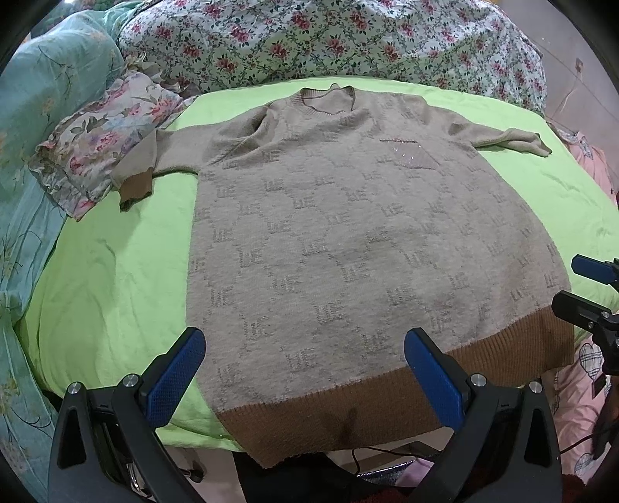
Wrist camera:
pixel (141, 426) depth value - 4.1 cm.
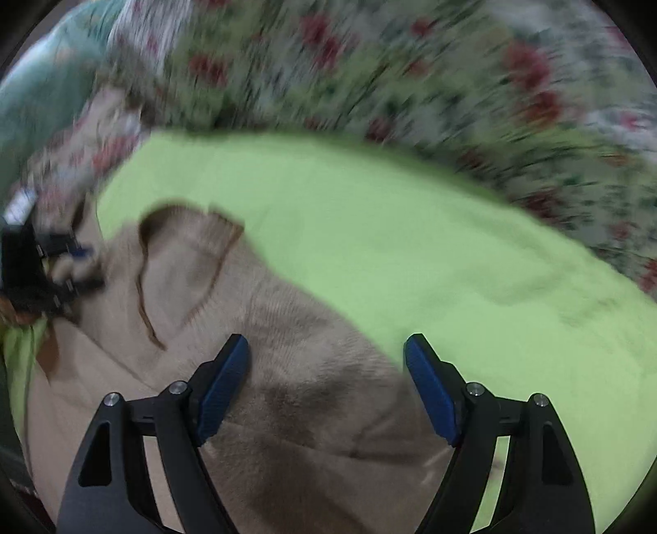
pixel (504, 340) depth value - 10.9 cm.
